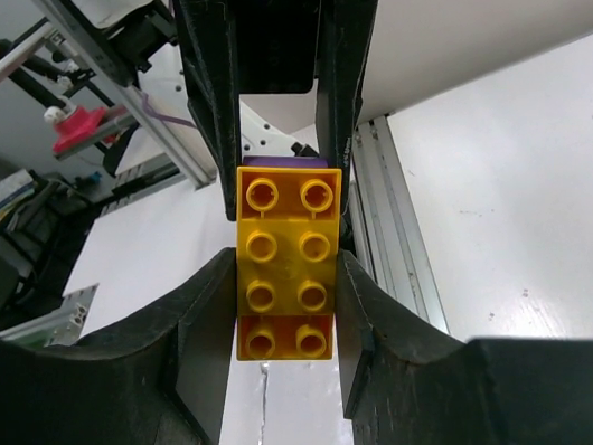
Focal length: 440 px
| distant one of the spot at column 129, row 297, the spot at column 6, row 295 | spot at column 6, row 295 |
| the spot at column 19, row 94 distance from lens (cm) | 223.2 |
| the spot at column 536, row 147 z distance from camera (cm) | 55.2 |
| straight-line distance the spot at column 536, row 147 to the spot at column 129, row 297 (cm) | 65.7 |
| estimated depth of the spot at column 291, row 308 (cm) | 14.0 |
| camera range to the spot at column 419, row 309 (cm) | 48.9 |
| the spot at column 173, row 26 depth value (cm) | 48.4 |
